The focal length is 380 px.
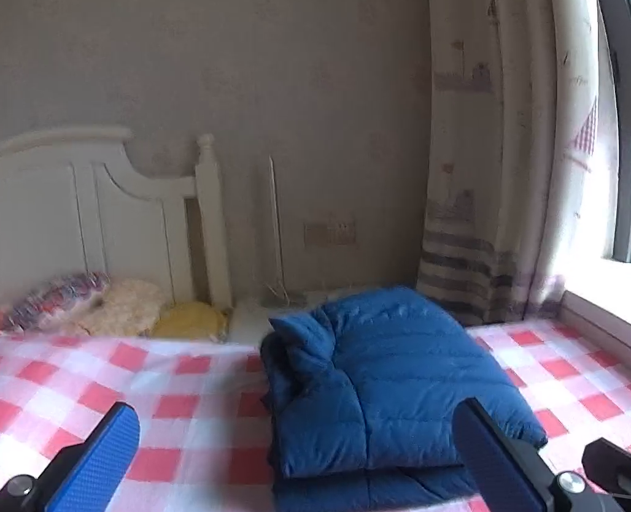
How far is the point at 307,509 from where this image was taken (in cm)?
28.9

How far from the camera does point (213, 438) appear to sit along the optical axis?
1.326 ft

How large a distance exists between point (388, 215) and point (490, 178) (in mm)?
441

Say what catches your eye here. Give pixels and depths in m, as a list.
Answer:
- blue padded jacket [384, 385]: 0.329 m

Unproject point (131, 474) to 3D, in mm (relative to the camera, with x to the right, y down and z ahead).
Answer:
(-207, 242, 337)

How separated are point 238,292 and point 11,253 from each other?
0.944 meters

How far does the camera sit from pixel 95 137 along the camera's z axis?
3.618ft

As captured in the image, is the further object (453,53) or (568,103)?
(453,53)

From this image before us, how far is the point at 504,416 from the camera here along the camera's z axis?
0.970 feet

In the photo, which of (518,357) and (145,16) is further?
(145,16)

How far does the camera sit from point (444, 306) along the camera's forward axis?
3.423ft

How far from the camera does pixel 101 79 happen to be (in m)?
1.095

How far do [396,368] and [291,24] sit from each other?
1.206 metres

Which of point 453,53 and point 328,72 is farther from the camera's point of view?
point 328,72

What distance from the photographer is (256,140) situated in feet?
3.980

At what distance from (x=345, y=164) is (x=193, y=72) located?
0.613m

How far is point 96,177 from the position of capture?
3.725ft

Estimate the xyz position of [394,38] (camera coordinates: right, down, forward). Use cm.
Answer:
(28.5, -77.5, 116.6)
